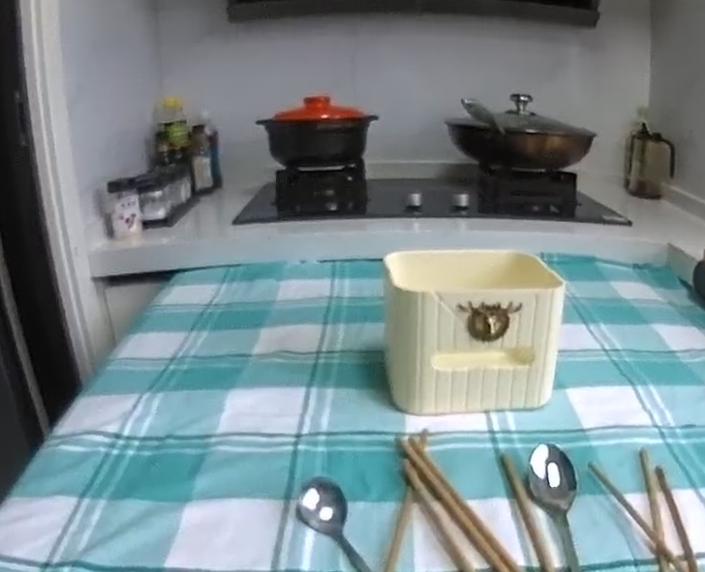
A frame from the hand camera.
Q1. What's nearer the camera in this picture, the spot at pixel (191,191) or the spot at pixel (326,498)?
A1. spot at pixel (326,498)

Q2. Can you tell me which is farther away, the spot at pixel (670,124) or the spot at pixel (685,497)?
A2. spot at pixel (670,124)

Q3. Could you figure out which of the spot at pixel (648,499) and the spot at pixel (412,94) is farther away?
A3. spot at pixel (412,94)

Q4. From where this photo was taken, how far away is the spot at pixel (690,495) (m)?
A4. 0.426

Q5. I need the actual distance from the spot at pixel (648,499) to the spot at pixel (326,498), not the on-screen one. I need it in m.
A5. 0.265

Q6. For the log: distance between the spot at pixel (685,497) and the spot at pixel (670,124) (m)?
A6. 1.230

